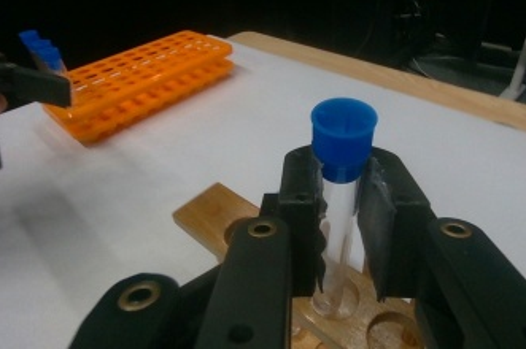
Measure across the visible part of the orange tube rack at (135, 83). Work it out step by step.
Physical size ~ 24.1 cm
Edge pixels: (55, 120), (216, 40)
Size in pixels = sqrt((216 - 55)**2 + (120 - 40)**2) = 180 px
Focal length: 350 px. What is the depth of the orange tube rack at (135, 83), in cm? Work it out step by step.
Depth = focal length * physical size / size in pixels = 350 * 24.1 / 180 = 46.9 cm
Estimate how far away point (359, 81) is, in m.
0.492
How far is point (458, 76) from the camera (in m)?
1.804
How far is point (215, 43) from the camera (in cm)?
51.6
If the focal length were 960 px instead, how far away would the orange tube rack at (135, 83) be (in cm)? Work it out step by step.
Depth = focal length * physical size / size in pixels = 960 * 24.1 / 180 = 128.5 cm
